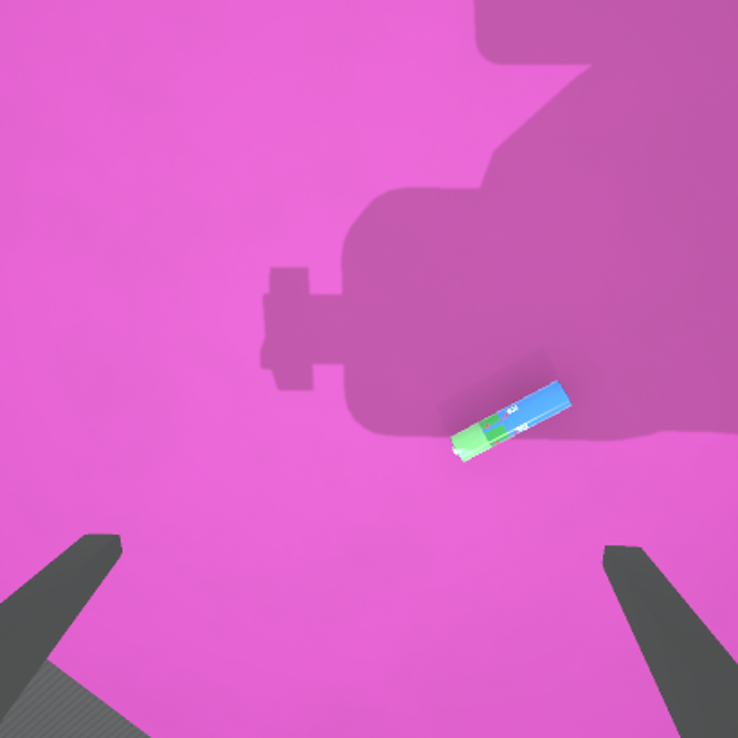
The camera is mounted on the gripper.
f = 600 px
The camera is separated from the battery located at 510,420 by 21.3 cm.
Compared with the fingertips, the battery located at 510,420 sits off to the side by 4.6 cm right.
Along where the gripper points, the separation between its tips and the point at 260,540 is 10.8 cm.
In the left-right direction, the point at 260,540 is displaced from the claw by 5.2 cm left.
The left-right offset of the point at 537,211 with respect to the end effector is 5.1 cm right.
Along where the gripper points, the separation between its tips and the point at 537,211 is 10.7 cm.
